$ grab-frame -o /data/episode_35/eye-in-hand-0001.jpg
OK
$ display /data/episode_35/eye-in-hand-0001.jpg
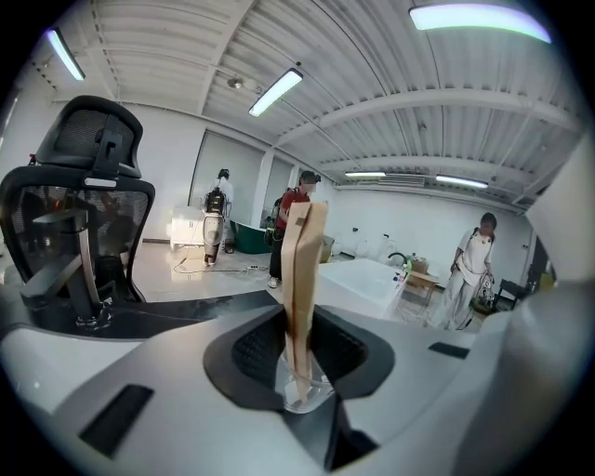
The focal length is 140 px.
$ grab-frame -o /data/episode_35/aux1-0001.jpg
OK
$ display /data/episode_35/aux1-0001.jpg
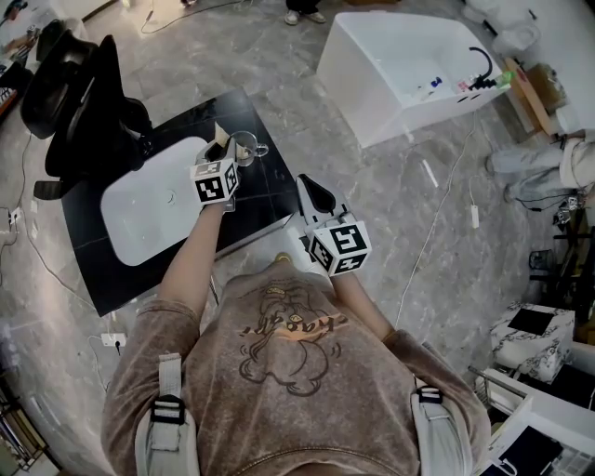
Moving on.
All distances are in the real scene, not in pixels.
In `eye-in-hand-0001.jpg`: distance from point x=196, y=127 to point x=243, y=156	1.28 m
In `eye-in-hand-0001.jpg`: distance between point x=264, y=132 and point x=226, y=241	2.79 m
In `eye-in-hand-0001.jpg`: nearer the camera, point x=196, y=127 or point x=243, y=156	point x=196, y=127
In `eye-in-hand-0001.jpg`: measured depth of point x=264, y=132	2.95 m
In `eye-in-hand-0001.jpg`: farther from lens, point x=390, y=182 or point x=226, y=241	point x=390, y=182
